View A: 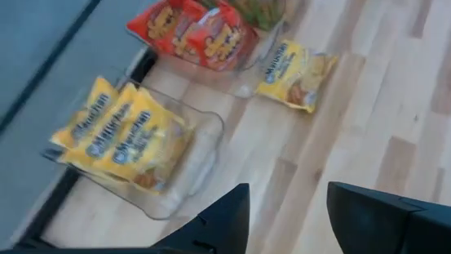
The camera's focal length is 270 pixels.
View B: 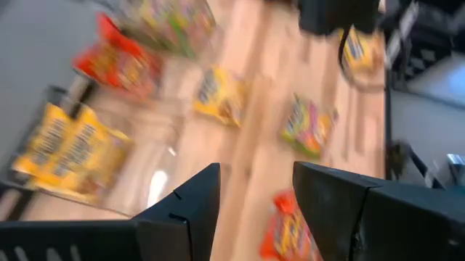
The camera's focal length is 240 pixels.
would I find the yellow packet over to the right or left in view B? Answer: left
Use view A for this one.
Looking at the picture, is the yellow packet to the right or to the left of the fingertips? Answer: right
